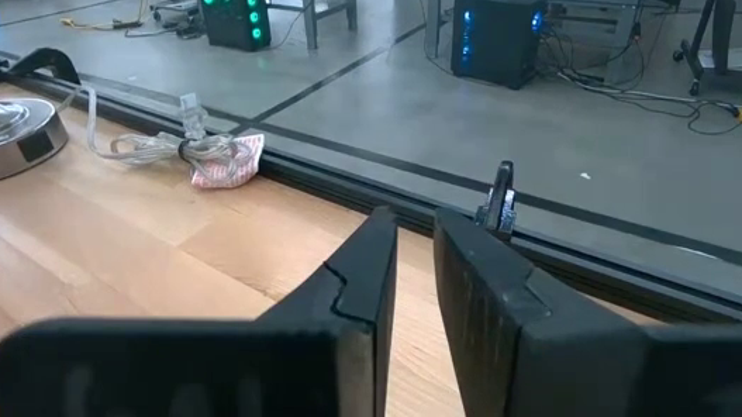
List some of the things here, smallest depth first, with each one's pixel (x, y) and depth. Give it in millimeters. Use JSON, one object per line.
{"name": "red and white packet", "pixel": [235, 172], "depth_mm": 394}
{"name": "white coiled cable", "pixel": [135, 150], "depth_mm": 437}

